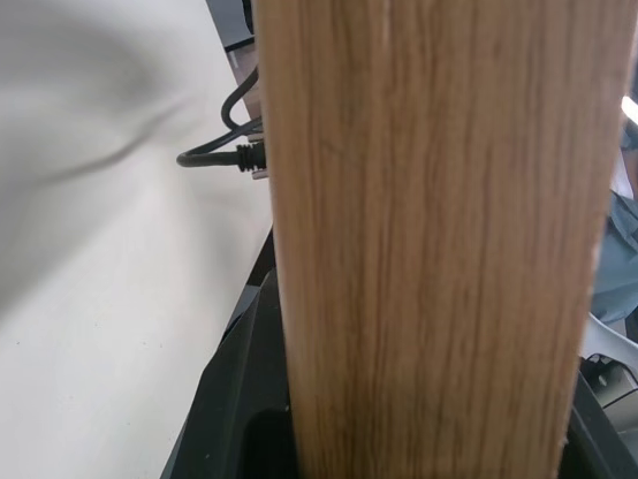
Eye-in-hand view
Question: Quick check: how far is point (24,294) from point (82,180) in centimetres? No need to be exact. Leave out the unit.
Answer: 8

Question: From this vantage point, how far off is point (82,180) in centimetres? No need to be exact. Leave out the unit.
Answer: 26

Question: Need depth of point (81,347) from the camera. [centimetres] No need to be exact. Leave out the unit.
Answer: 22

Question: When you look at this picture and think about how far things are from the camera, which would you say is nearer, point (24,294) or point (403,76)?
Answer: point (403,76)

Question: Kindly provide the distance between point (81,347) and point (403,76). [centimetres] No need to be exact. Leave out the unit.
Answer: 23

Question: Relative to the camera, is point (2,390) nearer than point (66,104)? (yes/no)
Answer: Yes

